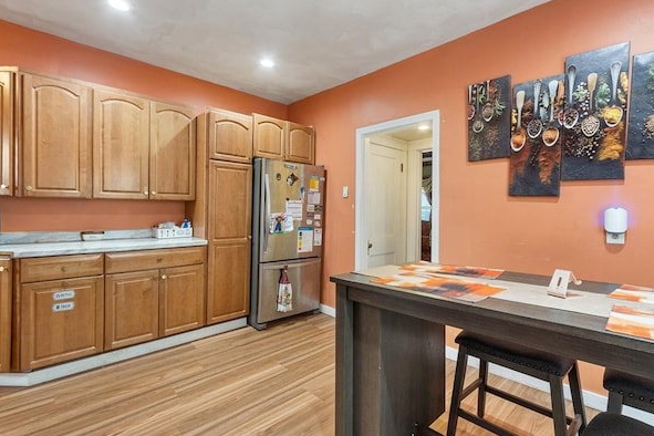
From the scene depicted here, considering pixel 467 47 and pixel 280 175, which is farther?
pixel 280 175

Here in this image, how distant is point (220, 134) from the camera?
3237 millimetres

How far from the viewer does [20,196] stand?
248cm

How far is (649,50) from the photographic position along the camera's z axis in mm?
1831

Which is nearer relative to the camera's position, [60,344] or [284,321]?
[60,344]

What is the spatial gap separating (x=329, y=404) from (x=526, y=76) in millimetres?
2669

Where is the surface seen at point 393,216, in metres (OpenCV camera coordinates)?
(0.86, -0.02, 4.12)

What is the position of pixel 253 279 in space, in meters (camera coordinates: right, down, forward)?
(-0.77, 0.65, 3.43)

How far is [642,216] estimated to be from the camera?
6.14ft

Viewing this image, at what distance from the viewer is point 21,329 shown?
2266mm

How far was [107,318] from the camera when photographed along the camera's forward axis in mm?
2597

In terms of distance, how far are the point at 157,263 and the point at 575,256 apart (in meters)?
3.24

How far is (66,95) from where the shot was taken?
102 inches

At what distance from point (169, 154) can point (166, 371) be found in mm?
1931

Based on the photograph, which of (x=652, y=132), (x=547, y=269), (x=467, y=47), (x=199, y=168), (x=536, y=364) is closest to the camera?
(x=536, y=364)

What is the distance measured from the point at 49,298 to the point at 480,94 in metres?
3.58

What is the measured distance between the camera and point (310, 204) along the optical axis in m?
3.71

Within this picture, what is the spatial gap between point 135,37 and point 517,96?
312 centimetres

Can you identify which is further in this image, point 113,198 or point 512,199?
point 113,198

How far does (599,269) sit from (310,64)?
293cm

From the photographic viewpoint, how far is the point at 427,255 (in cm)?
473

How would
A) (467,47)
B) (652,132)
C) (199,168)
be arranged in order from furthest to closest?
(199,168)
(467,47)
(652,132)

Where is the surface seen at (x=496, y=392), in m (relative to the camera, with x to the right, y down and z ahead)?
(0.92, 0.95, 1.73)
